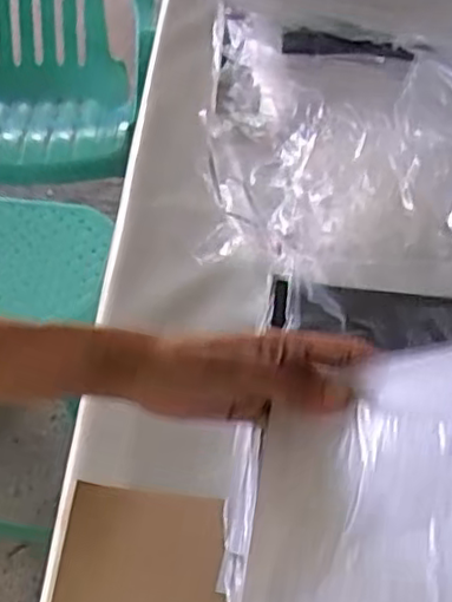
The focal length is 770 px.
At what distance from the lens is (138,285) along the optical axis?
0.70m

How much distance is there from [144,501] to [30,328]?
173mm

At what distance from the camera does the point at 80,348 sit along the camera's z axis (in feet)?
1.39

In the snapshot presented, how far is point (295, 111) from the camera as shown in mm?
708

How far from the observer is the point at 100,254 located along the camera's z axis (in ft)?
3.64

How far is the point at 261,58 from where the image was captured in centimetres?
75.0

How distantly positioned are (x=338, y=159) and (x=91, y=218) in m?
0.56

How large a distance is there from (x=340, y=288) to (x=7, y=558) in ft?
3.58

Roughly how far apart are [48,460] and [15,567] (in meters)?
0.22

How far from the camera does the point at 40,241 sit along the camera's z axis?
110.8 cm

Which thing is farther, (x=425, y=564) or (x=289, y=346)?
(x=289, y=346)

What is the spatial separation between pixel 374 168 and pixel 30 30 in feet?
5.94

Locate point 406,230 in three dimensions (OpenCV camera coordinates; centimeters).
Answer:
(14.8, -5.6, 64.7)

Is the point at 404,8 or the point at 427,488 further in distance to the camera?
the point at 404,8

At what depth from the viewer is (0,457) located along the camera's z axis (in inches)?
60.70

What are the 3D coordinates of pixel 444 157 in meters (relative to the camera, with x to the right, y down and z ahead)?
(0.179, -0.116, 0.649)

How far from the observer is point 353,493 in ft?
1.26

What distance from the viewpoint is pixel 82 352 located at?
427 millimetres

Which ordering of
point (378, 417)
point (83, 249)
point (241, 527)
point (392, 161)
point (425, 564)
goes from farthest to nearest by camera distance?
point (83, 249) > point (392, 161) > point (241, 527) > point (378, 417) > point (425, 564)

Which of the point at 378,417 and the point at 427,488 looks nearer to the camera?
the point at 427,488

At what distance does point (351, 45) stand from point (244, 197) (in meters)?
0.17

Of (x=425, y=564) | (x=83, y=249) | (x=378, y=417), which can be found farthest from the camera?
(x=83, y=249)

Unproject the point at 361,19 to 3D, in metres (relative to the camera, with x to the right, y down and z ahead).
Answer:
(0.111, -0.231, 0.659)
